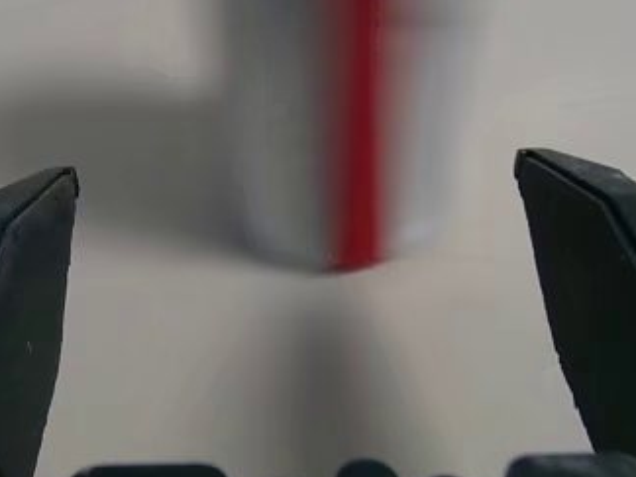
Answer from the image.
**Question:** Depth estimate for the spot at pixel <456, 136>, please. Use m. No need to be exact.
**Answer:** approx. 0.21 m

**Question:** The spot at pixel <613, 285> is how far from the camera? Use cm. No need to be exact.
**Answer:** approx. 10 cm

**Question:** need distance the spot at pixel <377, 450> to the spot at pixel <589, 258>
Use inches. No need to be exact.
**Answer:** approx. 3 in

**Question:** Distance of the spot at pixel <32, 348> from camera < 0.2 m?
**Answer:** yes

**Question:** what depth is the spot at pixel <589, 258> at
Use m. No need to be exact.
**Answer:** approx. 0.10 m

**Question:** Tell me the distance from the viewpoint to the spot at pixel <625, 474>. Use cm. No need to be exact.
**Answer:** approx. 7 cm

